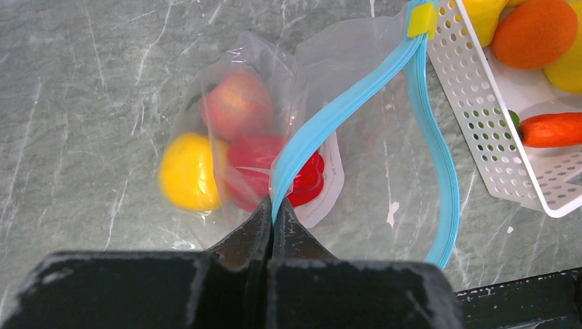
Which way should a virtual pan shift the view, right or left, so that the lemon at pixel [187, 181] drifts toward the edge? Right.
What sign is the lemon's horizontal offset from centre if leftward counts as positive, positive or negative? Positive.
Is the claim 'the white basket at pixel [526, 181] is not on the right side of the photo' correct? No.
